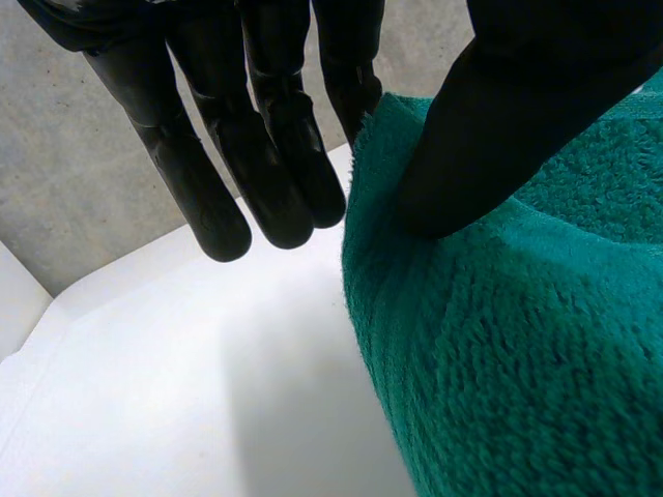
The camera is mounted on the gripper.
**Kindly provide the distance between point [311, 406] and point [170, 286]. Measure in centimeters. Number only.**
26.4

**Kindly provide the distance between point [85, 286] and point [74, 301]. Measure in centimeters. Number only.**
4.5

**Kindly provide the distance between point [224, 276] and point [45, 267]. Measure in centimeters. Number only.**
35.8

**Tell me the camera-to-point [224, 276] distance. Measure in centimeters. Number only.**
37.8

